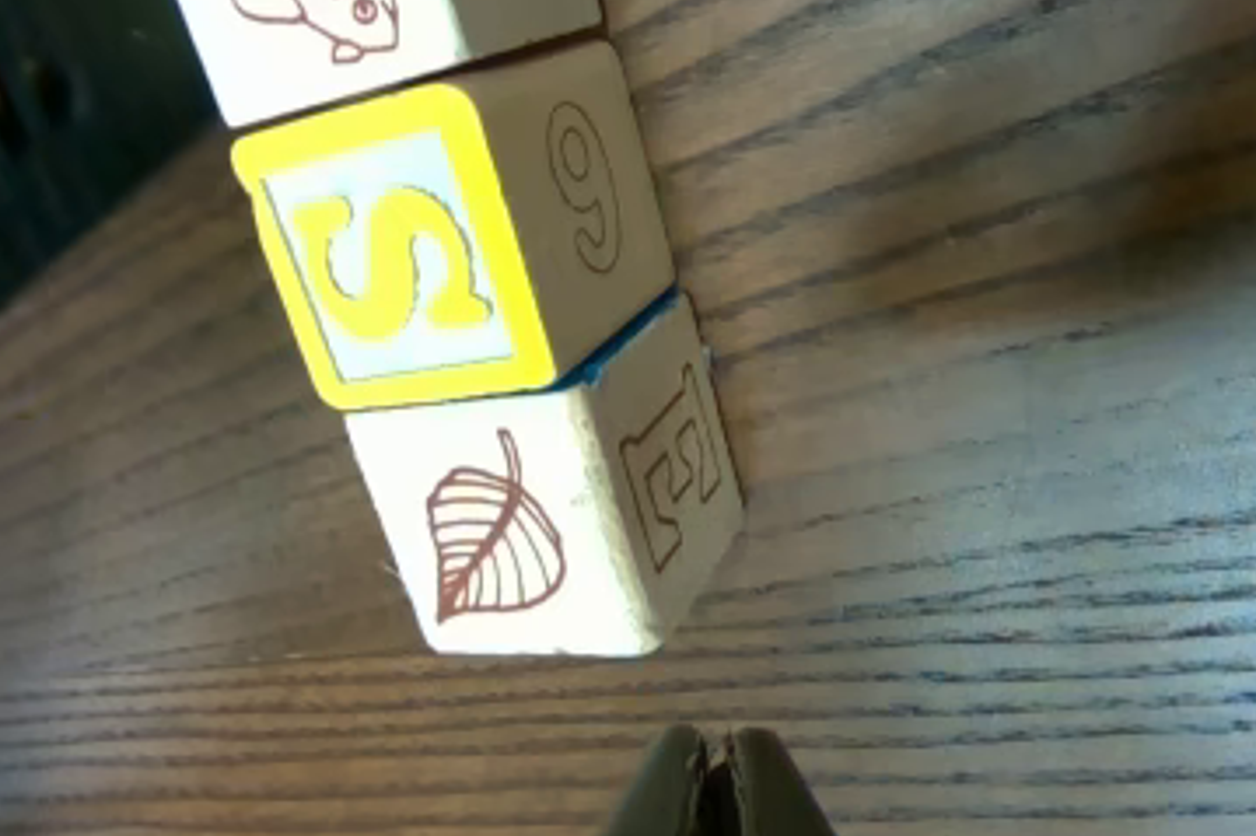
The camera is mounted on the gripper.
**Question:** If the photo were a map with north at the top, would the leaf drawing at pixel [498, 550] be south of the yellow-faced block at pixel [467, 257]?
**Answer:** yes

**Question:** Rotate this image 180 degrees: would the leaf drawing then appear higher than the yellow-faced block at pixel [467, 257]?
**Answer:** yes

